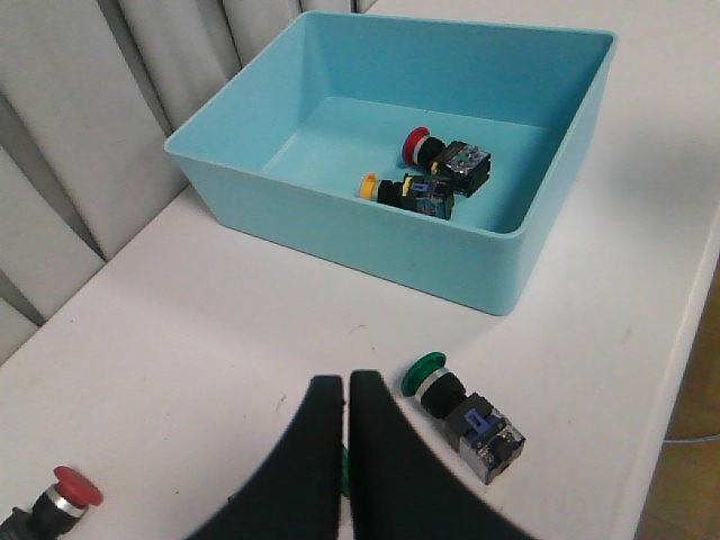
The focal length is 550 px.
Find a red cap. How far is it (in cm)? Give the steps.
Location: (73, 486)
Edges: (54, 473), (98, 504)
Size in pixels = √((98 - 54)² + (504 - 473)²) = 54 px
True size ≈ 3.3 cm
Distance = focal length · true size / size in pixels = 550 · 3.3 / 54 = 33.6 cm
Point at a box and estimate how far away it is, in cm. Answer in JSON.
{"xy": [276, 152], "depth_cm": 56.3}
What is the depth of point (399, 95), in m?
0.560
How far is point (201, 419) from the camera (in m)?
0.376
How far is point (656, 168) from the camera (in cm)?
45.8
